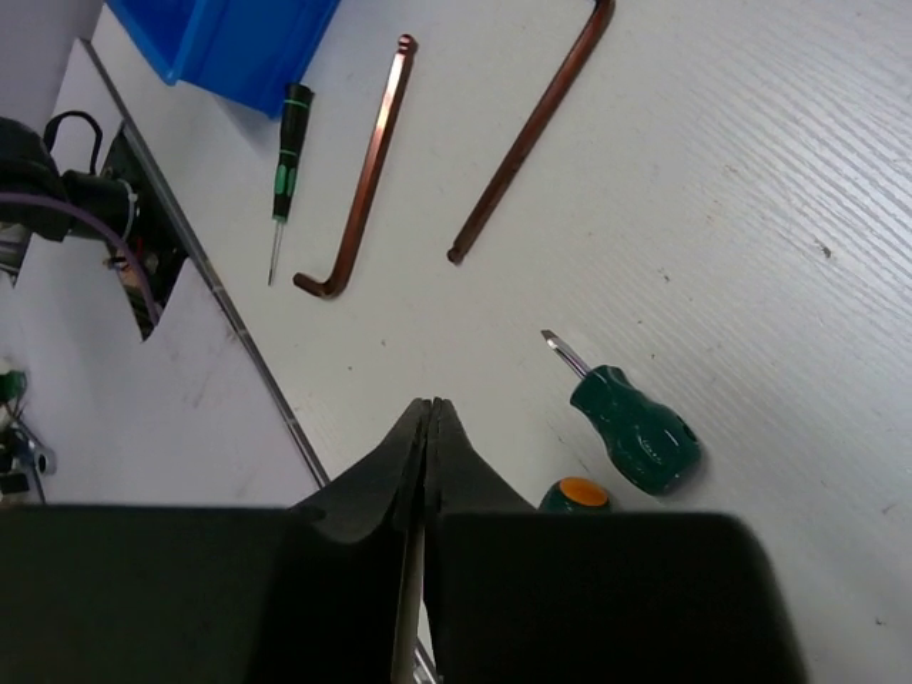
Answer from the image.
Q1. Along the line the hand is pointing, how far ahead of the fingertips does the stubby green screwdriver @ (653, 448) lie? Answer in meters.
A1. 0.031 meters

Q2. L/R offset to the stubby green screwdriver @ (653, 448) from the tips? Answer in meters.
A2. right: 0.086 meters

Q3. How far does the hex key @ (331, 288) lie from the point of view of this shot? Answer in meters.
A3. 0.378 meters

Q4. Could you tell me how far to the left or right the hex key @ (331, 288) is from the fingers? Answer in meters.
A4. left: 0.080 meters

